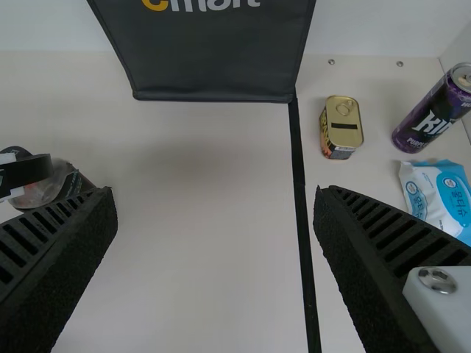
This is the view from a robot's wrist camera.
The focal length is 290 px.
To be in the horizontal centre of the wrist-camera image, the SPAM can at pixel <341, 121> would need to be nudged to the left.
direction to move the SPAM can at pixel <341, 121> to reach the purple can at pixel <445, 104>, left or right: right
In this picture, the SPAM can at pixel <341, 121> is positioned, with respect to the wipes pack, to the left.
